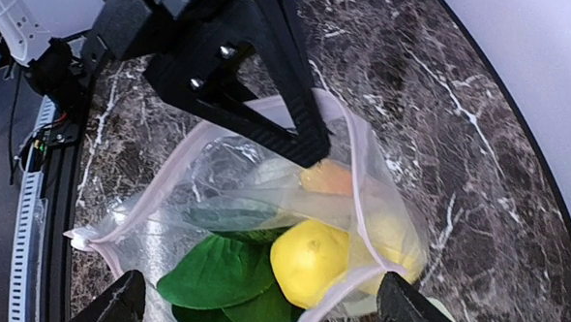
Relative to where the hand is now, is the lemon seen at [310, 253] left or right? Right
How far is it, along the gripper's heading, from the fingertips to the lemon seen at [310, 253]? Approx. 7.7 cm
